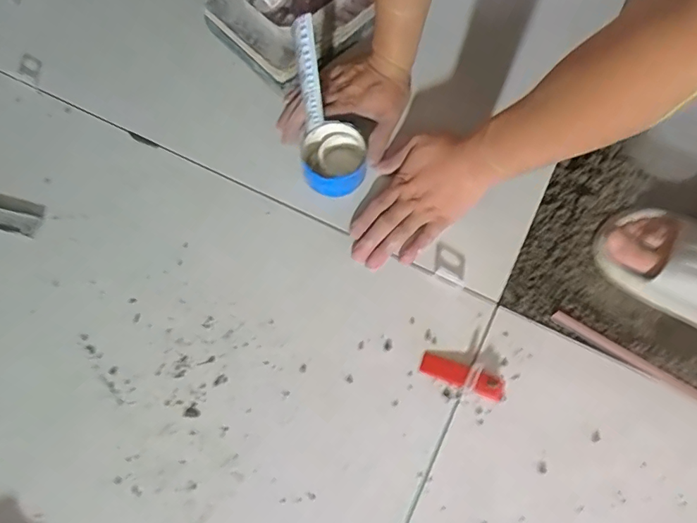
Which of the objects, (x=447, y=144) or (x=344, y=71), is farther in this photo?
(x=344, y=71)

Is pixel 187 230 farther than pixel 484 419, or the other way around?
pixel 187 230

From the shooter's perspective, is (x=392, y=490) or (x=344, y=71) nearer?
(x=392, y=490)

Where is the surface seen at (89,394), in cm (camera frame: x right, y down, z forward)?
(-27.6, 14.1, 47.7)

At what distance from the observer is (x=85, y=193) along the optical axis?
1.802ft

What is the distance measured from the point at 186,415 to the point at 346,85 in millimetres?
413

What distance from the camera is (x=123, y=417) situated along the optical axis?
0.473 metres

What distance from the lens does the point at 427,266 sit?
20.70 inches

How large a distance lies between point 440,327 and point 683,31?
32.7 centimetres

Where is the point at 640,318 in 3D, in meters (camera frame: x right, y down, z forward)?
(0.313, 0.062, 0.511)

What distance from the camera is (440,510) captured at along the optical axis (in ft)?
1.477

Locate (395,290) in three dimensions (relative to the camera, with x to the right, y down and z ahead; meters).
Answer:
(0.052, 0.032, 0.513)

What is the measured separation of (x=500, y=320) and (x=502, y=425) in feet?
0.352

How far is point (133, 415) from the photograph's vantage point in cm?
47.4

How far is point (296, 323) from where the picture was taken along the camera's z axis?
50.3 centimetres

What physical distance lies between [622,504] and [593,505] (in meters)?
0.027

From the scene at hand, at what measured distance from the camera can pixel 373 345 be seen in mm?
495

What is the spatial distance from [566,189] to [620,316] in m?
0.152

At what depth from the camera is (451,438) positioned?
18.47 inches

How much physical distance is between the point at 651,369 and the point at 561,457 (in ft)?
0.437

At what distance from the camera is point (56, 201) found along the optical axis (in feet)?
1.781
